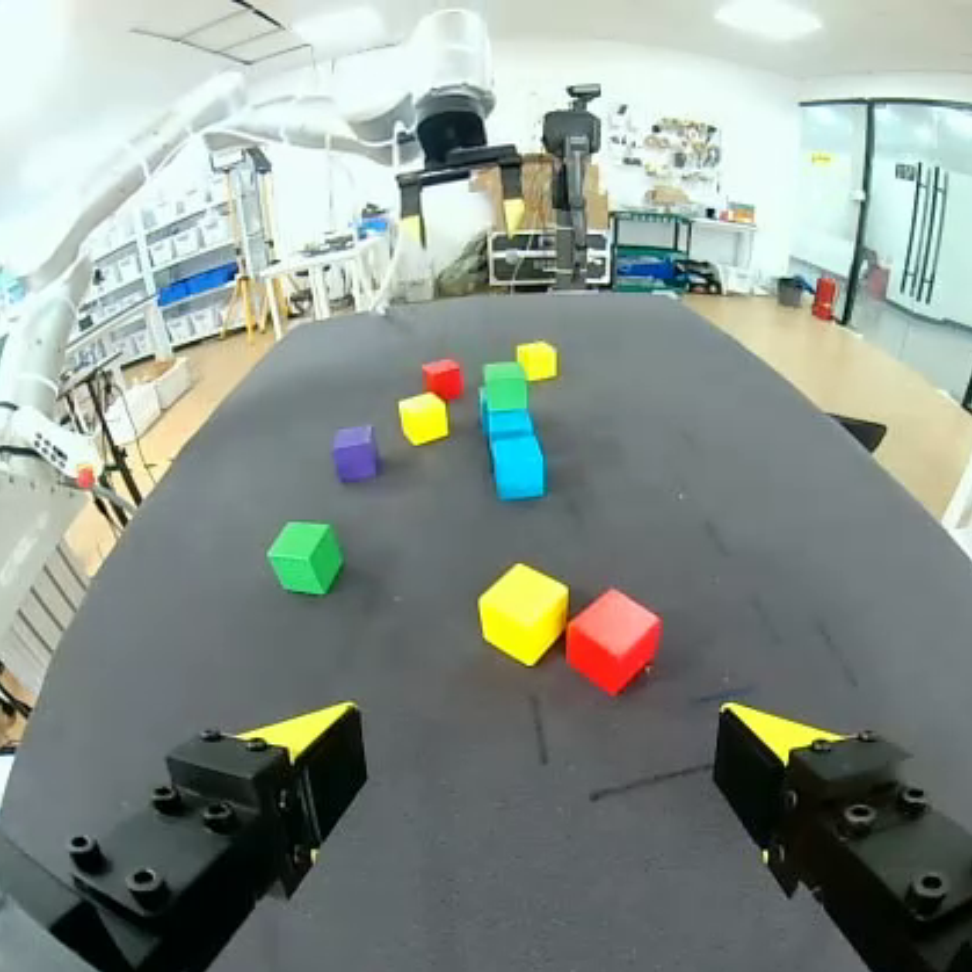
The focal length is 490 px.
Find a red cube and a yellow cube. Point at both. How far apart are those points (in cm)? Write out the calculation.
Red cube: at (613, 636), depth ≈ 20.3 cm
Yellow cube: at (525, 608), depth ≈ 21.5 cm
Difference in the image plane ≈ 3.9 cm
Depth difference = 21.5 - 20.3 = 1.2 cm
Distance = √(difference in the image plane² + depth difference²) = √(3.9² + 1.2²) = 4.1 cm
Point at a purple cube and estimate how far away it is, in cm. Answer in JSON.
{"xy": [353, 446], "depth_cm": 32.8}
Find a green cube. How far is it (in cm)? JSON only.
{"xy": [302, 555], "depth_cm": 24.0}
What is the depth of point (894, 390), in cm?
267.6
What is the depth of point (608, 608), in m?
0.215
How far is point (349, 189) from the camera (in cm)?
291.3
